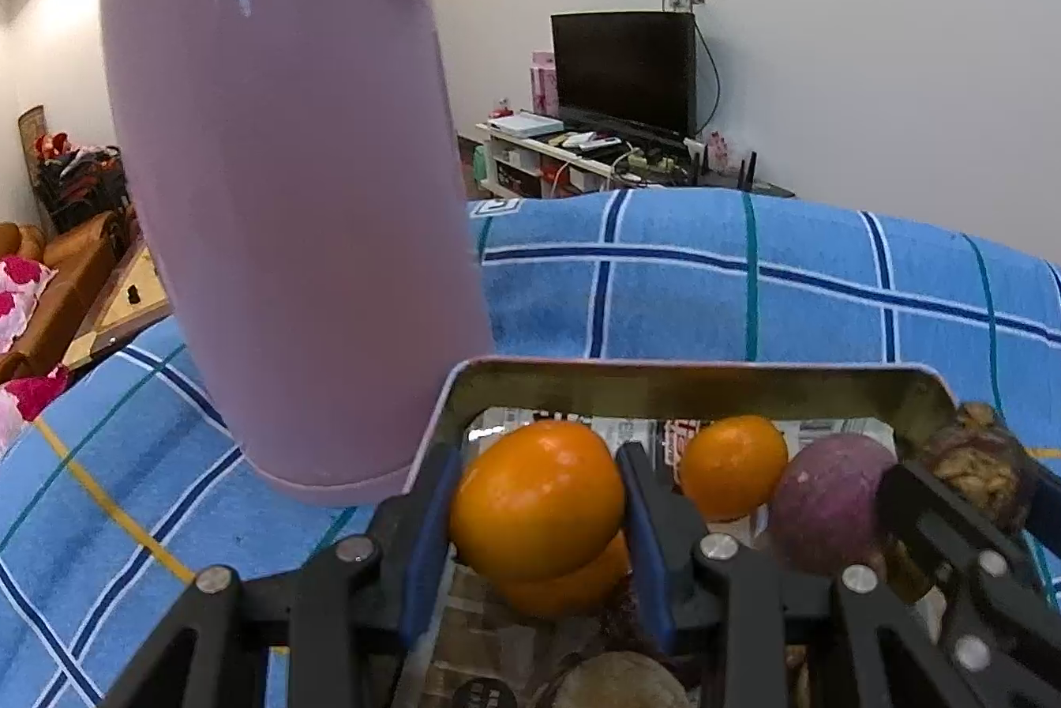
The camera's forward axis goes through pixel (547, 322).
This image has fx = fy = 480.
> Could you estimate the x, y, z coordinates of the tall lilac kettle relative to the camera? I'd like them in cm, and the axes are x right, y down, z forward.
-6.8, -6.6, 10.0
